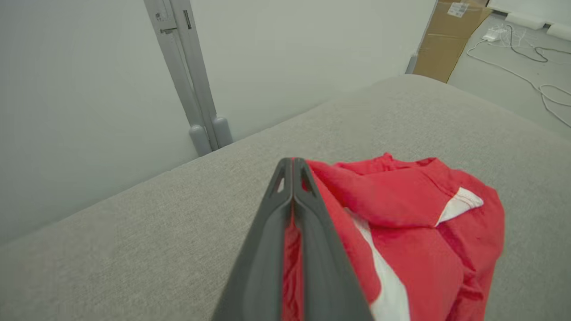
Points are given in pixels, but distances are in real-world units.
Measured point to point, the point at (430, 270) and the point at (178, 292) are 214 millimetres apart.
The scene depth at the point at (430, 270) is 168 millimetres.
Between the point at (519, 307) and the point at (156, 124), the one more in the foreground is the point at (519, 307).
The extra depth of the point at (506, 137) over the point at (178, 292) is 186 millimetres.
The distance from the point at (506, 137) to the point at (519, 307) is 308 millimetres.
The range from the camera to the point at (116, 225) is 241 millimetres.
The camera is separated from the point at (453, 34) by 1146 millimetres.
Going straight from the point at (156, 124) to the point at (453, 34) covers 1477 millimetres.
